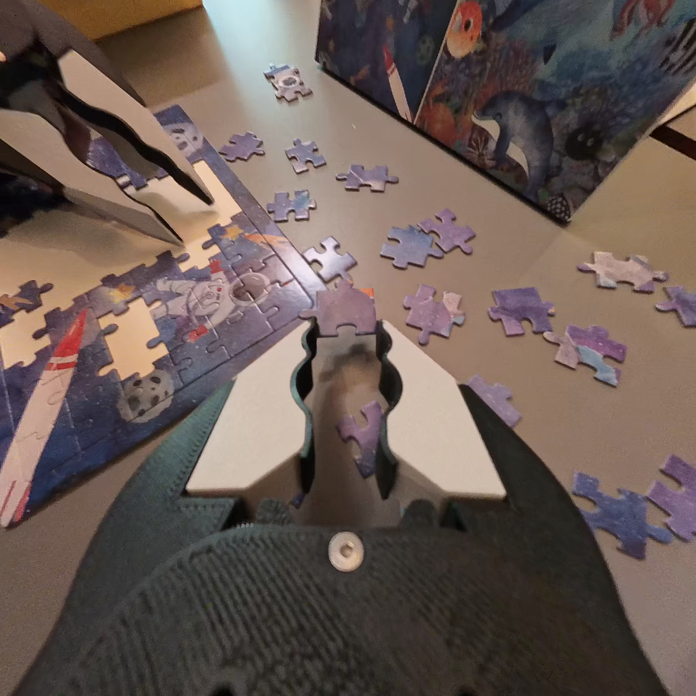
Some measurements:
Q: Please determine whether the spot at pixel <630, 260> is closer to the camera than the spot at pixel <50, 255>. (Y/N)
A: Y.
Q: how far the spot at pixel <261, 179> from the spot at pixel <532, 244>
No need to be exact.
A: ~0.22 m.
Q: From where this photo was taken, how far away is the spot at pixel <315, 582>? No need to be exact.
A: ~0.05 m.
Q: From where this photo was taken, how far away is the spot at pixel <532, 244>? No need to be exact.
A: ~0.20 m.
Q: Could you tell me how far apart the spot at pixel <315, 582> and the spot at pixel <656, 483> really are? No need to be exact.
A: ~0.18 m.
